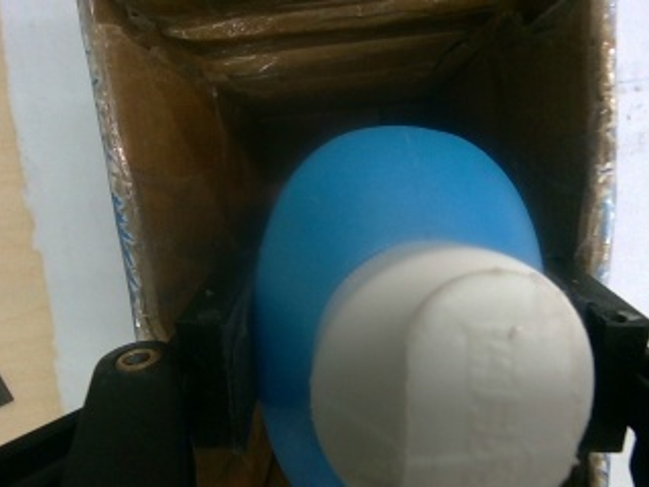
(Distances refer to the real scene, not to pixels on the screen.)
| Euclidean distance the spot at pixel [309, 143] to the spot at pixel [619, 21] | 193 mm |
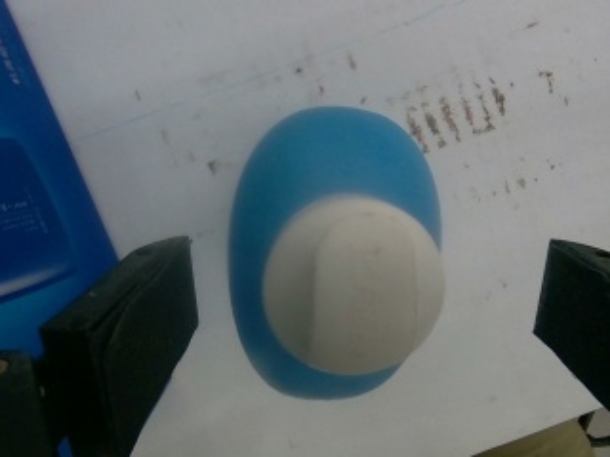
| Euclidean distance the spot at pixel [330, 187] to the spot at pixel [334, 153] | 12 mm |
